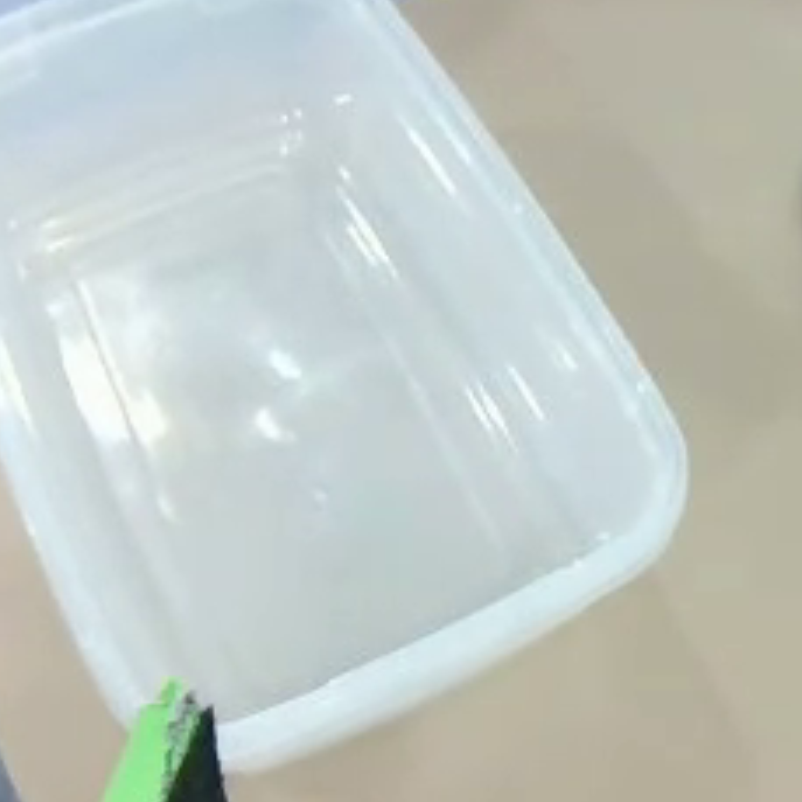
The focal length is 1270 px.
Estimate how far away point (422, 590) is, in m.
0.506
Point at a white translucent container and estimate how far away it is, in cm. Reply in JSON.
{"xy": [327, 429], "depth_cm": 53.4}
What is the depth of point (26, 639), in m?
0.482
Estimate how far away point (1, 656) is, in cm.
47.7
